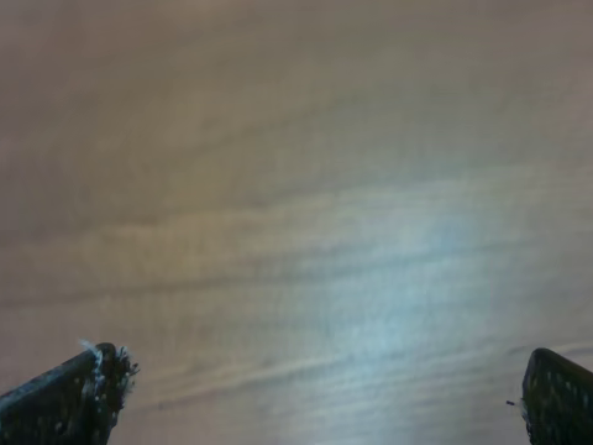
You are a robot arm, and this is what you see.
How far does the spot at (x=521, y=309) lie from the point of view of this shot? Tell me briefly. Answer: About 33.9 centimetres.
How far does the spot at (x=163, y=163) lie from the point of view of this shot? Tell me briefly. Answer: About 49.8 centimetres.
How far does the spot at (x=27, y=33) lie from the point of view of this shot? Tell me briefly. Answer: About 63.6 centimetres.
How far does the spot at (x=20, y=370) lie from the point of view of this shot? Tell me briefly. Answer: About 48.6 centimetres.
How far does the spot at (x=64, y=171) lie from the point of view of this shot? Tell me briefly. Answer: About 54.3 centimetres.
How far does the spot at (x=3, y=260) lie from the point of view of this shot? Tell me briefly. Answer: About 53.6 centimetres.
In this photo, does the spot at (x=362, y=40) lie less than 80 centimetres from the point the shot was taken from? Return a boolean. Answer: True
